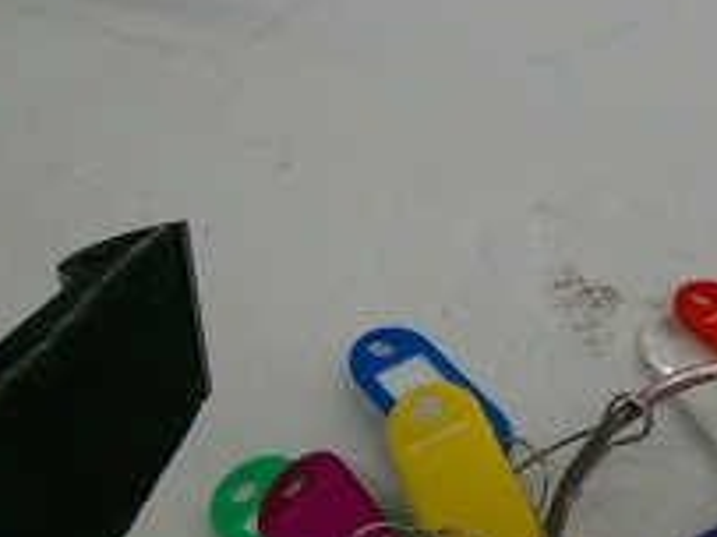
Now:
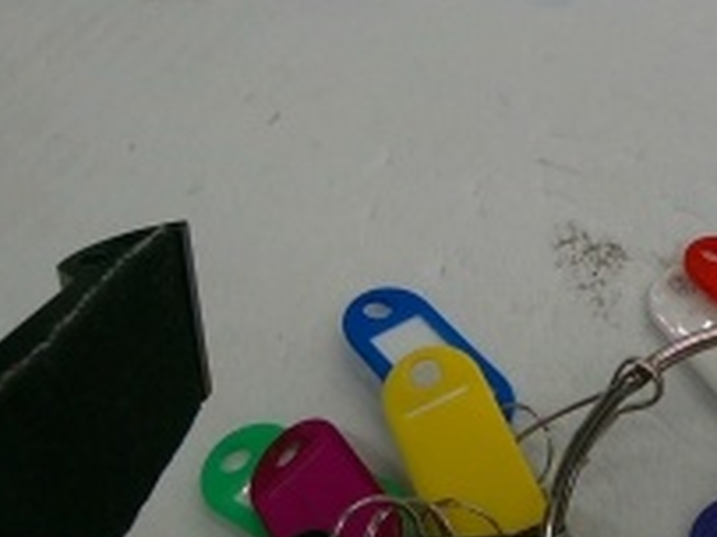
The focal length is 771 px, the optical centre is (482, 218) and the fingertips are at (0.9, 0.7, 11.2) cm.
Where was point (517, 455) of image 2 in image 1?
[514, 487]
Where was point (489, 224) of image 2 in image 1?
[489, 267]
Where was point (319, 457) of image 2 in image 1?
[324, 488]
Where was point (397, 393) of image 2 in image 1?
[400, 427]
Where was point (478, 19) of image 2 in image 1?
[480, 73]
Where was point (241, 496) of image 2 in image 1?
[250, 525]
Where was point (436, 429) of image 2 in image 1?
[437, 461]
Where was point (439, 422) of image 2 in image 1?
[440, 454]
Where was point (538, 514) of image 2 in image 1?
out of view
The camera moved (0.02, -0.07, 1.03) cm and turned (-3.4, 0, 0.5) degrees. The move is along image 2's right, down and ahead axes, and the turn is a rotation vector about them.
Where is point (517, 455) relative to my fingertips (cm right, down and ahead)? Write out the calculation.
Same point in image 1: (514, 487)
Lens distortion: small
Corrected for the turn = (514, 487) rotated by (3.4, 0, -0.5) degrees = (516, 436)
Shift in y = 436 - 455 = -19 px
Pixels from centre = 436 - 218 = 218 px
Depth = (focal length * move down - pixels from centre * move ahead) / shift = (771 * (-0.07) - 218 * 1.03) / (-19) = (-53.97 - 224.54) / (-19) = -278.51 / (-19) = 14.7 cm
Right of the camera = (x - centre x) * depth / focal length = (517 - 482) * 14.7 / 771 = 0.7 cm
Down from the camera = (y - centre y) * depth / focal length = (455 - 218) * 14.7 / 771 = 4.5 cm
Offset = (right, down, depth) - fingertips = (0.7, 4.5, 14.7) - (0.9, 0.7, 11.2) = (-0.2, 3.8, 3.5) cm
Is that point where the fingertips would close? no
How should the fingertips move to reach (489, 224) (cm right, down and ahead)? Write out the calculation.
Same point in image 1: (489, 267)
Lens distortion: small
Corrected for the turn = (489, 267) rotated by (3.4, 0, -0.5) degrees = (489, 221)
Shift in y = 221 - 224 = -3 px, too small to triangulate
Depth by eye: about 20.1 cm
Right of the camera = (x - centre x) * depth / focal length = (489 - 482) * 20.1 / 771 = 0.2 cm
Down from the camera = (y - centre y) * depth / focal length = (224 - 218) * 20.1 / 771 = 0.2 cm
Offset = (right, down, depth) - fingertips = (0.2, 0.2, 20.1) - (0.9, 0.7, 11.2) = (-0.7, -0.5, 8.9) cm
Is that point where the fingertips would close? no
